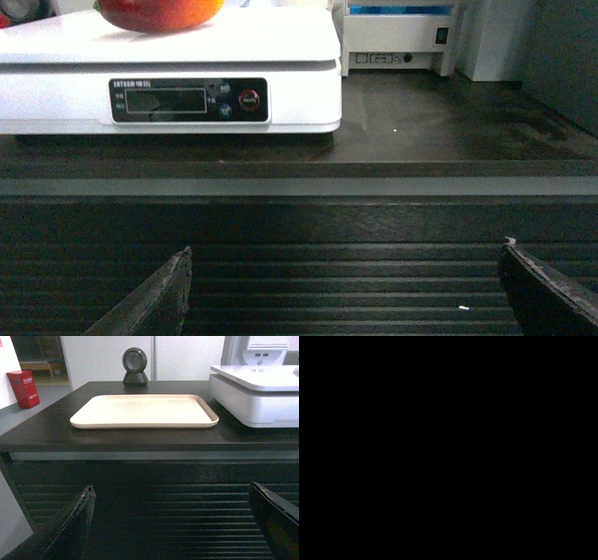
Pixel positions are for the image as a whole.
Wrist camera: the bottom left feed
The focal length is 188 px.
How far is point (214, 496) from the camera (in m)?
0.371
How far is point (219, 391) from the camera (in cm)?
49.0
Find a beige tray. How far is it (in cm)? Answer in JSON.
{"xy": [145, 411], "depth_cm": 46.3}
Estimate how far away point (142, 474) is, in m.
0.347
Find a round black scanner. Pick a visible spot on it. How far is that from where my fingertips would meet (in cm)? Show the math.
Where the fingertips would meet: at (170, 494), depth ≈ 10.0 cm
Round black scanner: at (134, 366), depth ≈ 71.8 cm
Forward = object depth − fingertip depth = 71.8 − 10.0 = 61.8 cm
Right of the fingertips ≈ -8.3 cm
Down from the fingertips ≈ -35.2 cm
Distance = √(forward² + right² + down²) = √(61.8² + (-8.3)² + (-35.2)²) = 71.6 cm
